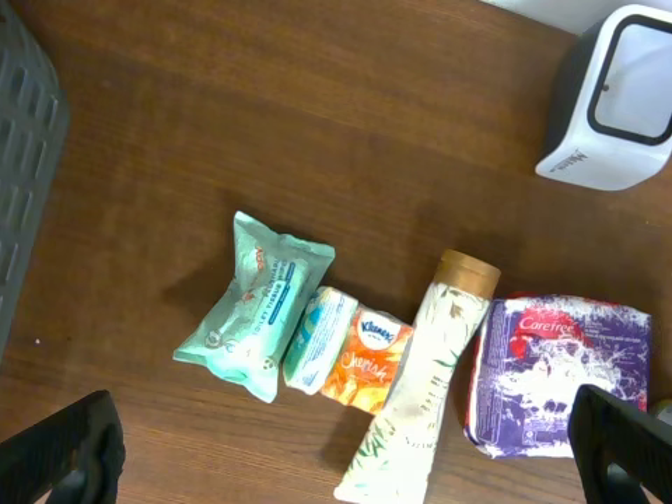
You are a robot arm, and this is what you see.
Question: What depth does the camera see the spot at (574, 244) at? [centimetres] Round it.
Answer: 40

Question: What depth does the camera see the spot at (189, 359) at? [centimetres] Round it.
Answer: 32

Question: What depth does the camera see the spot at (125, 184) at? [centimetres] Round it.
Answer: 36

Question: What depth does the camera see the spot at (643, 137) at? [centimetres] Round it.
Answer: 34

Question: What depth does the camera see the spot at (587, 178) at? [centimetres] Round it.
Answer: 39

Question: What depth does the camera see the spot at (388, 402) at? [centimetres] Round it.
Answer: 35

